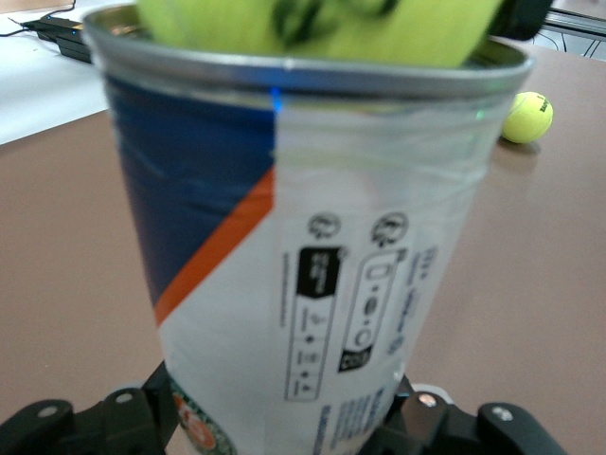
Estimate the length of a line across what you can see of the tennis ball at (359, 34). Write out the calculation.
Actual size ~ 6.5 cm
Edge pixels: (151, 34), (486, 34)
Size in pixels = 486 - 151 = 335 px
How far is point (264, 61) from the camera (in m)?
0.05
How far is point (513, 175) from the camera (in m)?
0.45
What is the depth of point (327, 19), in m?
0.06
